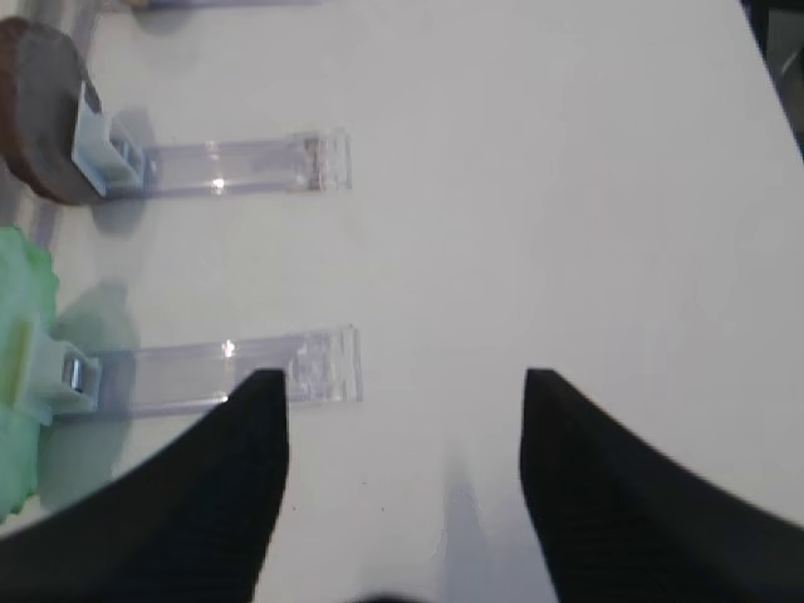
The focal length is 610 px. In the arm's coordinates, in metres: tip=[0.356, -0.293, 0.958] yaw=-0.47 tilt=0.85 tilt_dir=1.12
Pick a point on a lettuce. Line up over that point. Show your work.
Lettuce: pixel (19, 364)
Spot straight below the gripper: (409, 513)
Gap right in the image ≈ -0.168 m
Gap up in the image ≈ 0.055 m
Image right, in the arm's axes = (cos(yaw), sin(yaw)) = (cos(-0.47), sin(-0.47)) = (0.892, -0.453)
Image up, in the arm's axes = (-sin(yaw), cos(yaw)) = (0.453, 0.892)
Move = gap right × image right + gap up × image up = -0.168 × (0.892, -0.453) + 0.055 × (0.453, 0.892) = (-0.125, 0.125) m
Goal = tip + move = (0.356, -0.293) + (-0.125, 0.125) = (0.231, -0.168) m
Distance to move = √((-0.125)² + 0.125²) = 0.177 m
Lined up to begin with (within 0.02 m)? 0.177 ≥ 0.02, so no
